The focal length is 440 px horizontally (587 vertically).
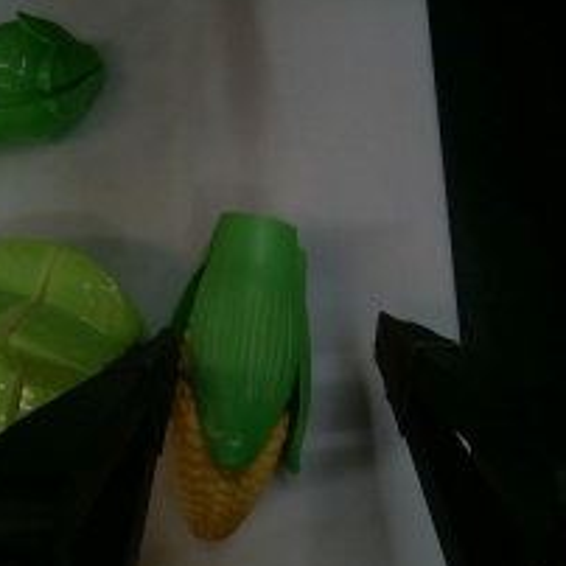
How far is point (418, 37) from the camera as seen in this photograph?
168 mm

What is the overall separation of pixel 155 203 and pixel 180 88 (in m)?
0.034

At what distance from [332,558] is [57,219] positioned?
0.410 feet

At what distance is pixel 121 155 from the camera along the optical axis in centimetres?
15.4

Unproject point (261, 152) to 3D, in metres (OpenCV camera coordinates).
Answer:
(-0.008, -0.035, 0.157)

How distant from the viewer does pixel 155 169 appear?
0.505 ft

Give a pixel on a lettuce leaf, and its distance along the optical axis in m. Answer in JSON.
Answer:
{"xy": [23, 326], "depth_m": 0.121}

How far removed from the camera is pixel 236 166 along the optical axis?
0.156m

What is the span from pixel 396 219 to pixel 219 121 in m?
0.068

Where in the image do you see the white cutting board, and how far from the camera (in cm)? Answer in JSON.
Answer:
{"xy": [320, 102], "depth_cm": 16.2}

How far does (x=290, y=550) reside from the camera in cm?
13.6

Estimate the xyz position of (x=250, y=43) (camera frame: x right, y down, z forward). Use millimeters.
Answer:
(-12, -67, 164)

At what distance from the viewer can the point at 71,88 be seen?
0.461 ft

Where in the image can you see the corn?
(239, 396)

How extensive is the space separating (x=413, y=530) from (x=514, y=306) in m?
0.066

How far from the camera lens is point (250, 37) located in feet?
0.540

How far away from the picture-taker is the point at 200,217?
15.2 centimetres
